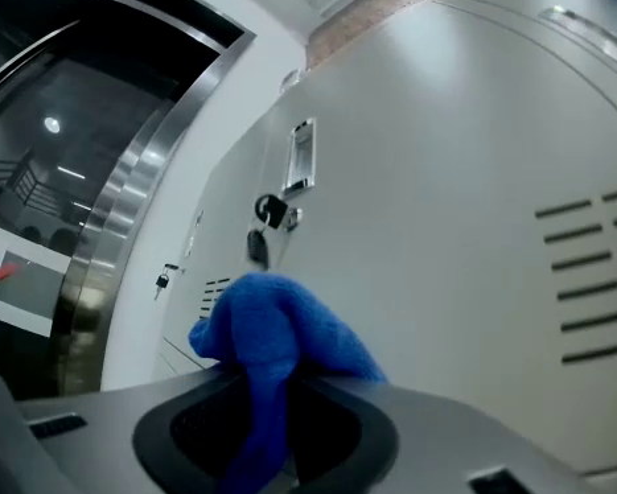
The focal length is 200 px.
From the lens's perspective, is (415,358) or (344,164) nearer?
(415,358)

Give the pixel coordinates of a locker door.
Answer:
[480,194]

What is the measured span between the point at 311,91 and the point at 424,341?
290 millimetres

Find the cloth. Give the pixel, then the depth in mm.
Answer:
(274, 326), 80 mm

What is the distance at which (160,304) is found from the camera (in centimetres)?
34.7

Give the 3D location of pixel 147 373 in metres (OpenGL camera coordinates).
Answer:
(-0.329, -0.264, -0.282)

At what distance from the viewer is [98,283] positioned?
251 mm

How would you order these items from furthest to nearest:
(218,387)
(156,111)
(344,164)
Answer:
(156,111)
(344,164)
(218,387)

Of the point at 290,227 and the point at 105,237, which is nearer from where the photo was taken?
the point at 290,227

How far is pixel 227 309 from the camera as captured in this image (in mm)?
83

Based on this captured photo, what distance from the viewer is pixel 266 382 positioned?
0.242ft

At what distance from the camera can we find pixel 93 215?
386 millimetres

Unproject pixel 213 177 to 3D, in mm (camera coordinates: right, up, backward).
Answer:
(-219, 170, -428)

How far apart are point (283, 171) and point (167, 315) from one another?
35.8cm

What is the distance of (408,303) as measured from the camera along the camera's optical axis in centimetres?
7.9

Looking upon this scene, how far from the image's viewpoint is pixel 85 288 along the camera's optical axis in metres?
0.228

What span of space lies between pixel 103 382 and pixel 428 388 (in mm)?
505

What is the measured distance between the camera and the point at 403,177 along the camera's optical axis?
103 mm

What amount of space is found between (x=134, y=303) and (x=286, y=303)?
423 mm
